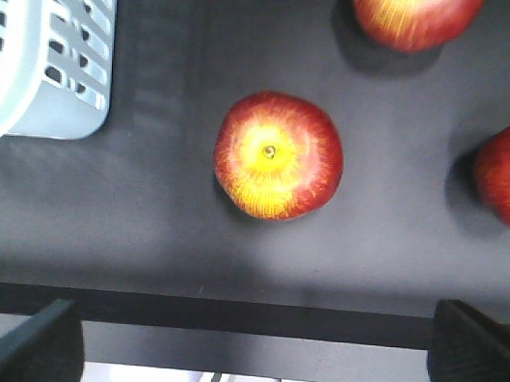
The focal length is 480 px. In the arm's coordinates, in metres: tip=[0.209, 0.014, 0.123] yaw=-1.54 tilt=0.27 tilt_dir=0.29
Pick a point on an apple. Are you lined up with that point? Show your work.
Apple: pixel (279, 161)
Going straight down, the gripper lands at: (280, 229)
Offset right in the picture ≈ -0.001 m
Offset up in the picture ≈ 0.046 m
Picture right, in the arm's axes = (cos(yaw), sin(yaw)) = (cos(-1.54), sin(-1.54)) = (0.031, -1.000)
Picture up, in the arm's axes = (-sin(yaw), cos(yaw)) = (1.000, 0.031)
Move = offset right × picture right + offset up × picture up = -0.001 × (0.031, -1.000) + 0.046 × (1.000, 0.031) = (0.046, 0.002) m
Target = tip + move = (0.209, 0.014) + (0.046, 0.002) = (0.255, 0.016) m
Length of the move = √(0.046² + 0.002²) = 0.046 m
Lined up (within 0.02 m)? 0.046 ≥ 0.02, so no
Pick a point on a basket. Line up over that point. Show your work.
Basket: pixel (32, 60)
Going straight down, the gripper lands at: (280, 229)
Offset right in the picture ≈ -0.103 m
Offset up in the picture ≈ 0.086 m
Picture right, in the arm's axes = (cos(yaw), sin(yaw)) = (cos(-1.54), sin(-1.54)) = (0.031, -1.000)
Picture up, in the arm's axes = (-sin(yaw), cos(yaw)) = (1.000, 0.031)
Move = offset right × picture right + offset up × picture up = -0.103 × (0.031, -1.000) + 0.086 × (1.000, 0.031) = (0.083, 0.106) m
Target = tip + move = (0.209, 0.014) + (0.083, 0.106) = (0.292, 0.120) m
Length of the move = √(0.083² + 0.106²) = 0.135 m
Already lined up (within 0.02 m)? 0.135 ≥ 0.02, so no
